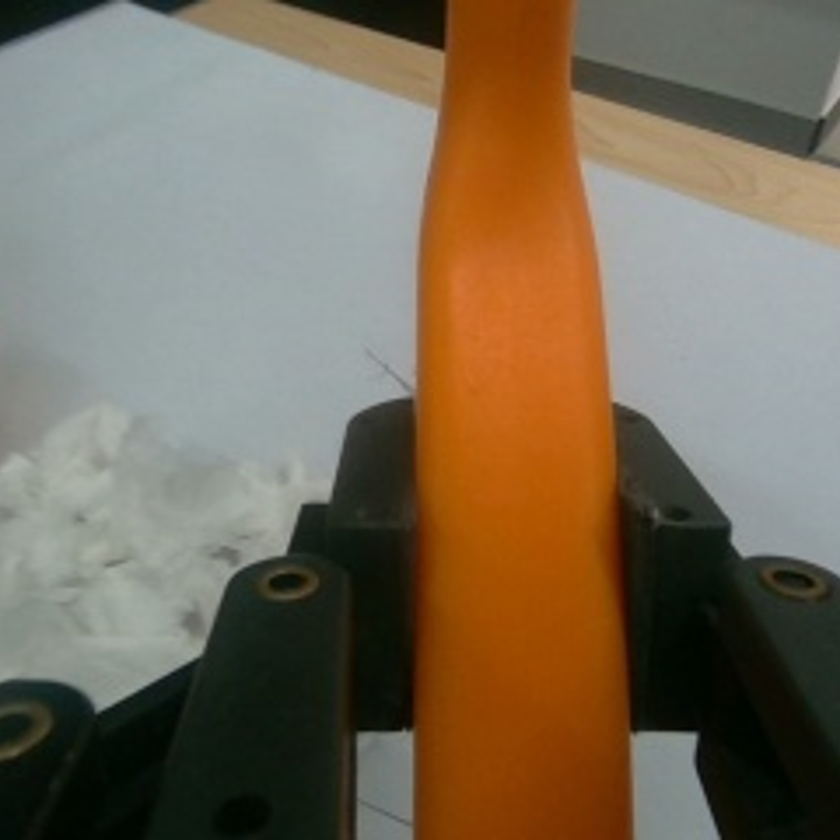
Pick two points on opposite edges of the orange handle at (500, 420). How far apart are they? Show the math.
True span ≈ 2.2 cm
Edges: (418, 420), (610, 420)
Span in the image = 610 - 418 = 192 px
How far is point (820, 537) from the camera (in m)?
0.229
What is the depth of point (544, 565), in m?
0.080
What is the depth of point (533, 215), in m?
0.096
